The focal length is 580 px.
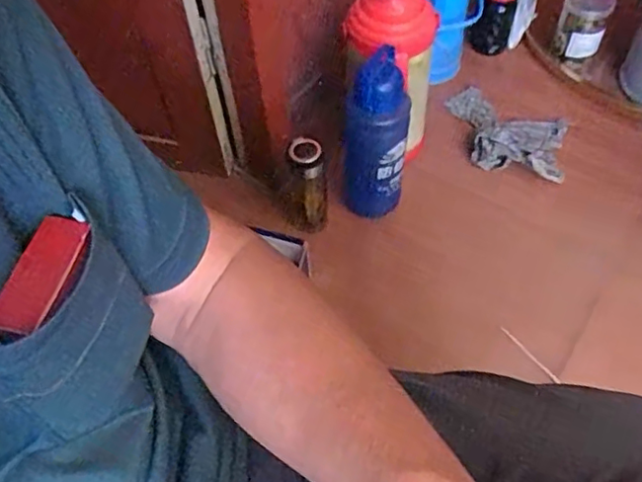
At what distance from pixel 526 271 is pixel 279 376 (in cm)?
79.1

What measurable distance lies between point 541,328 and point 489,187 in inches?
11.97

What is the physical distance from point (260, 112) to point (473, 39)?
60.1 centimetres

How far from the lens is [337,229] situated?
105.7cm

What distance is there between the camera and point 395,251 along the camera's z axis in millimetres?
1043

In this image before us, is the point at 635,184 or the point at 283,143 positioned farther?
the point at 635,184

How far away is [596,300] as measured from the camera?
95.0 cm

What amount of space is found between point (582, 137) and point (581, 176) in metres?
0.091

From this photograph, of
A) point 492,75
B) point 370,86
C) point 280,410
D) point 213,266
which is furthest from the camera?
point 492,75

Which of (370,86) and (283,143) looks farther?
(283,143)

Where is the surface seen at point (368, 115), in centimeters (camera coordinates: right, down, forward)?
(7.4, -19.5, 90.3)

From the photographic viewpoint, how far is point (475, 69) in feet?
4.280

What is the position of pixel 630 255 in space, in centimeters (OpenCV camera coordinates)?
(53.8, 2.5, 101.3)

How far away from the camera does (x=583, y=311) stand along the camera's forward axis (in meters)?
0.942

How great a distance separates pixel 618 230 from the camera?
106.0 centimetres

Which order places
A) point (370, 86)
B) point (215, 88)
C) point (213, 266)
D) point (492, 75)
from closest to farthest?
point (213, 266), point (370, 86), point (215, 88), point (492, 75)

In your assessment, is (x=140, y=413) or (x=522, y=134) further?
(x=522, y=134)

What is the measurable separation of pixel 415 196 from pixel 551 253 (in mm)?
264

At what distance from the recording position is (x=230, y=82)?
95.0 centimetres

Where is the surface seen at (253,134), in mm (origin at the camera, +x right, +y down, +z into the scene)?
(-117, -183, 1008)

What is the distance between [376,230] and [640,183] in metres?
0.524

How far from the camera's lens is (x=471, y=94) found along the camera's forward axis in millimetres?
1207

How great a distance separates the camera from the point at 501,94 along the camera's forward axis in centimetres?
128.5
